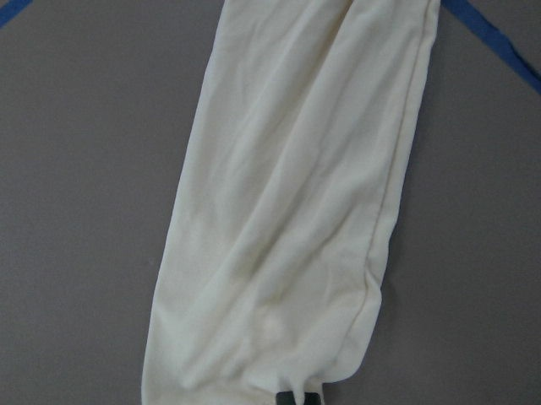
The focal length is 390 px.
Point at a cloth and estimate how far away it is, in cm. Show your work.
Location: (265, 303)
Edges: (180, 180), (394, 223)
Size in the image = √((394 - 180)² + (223 - 180)²) = 218 px
True size ≈ 10.7 cm
Distance = focal length × true size / size in the image = 390 × 10.7 / 218 = 19.1 cm
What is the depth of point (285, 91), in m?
0.20
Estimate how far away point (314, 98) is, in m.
0.19
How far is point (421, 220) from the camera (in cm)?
18.8
